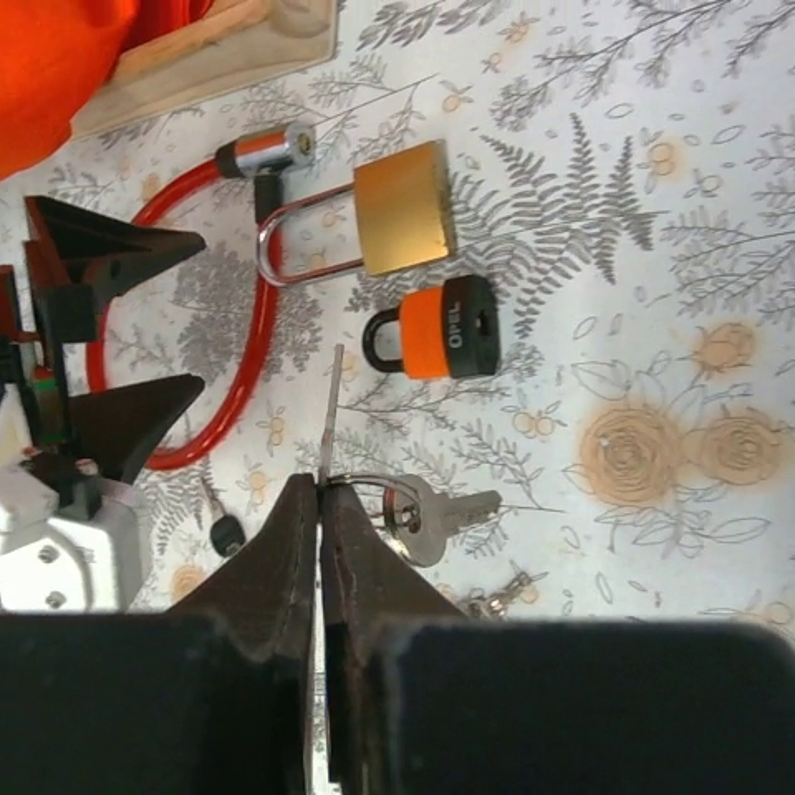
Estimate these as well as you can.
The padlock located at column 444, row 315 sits thirty-two centimetres from the camera.
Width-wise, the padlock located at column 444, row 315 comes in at four centimetres.
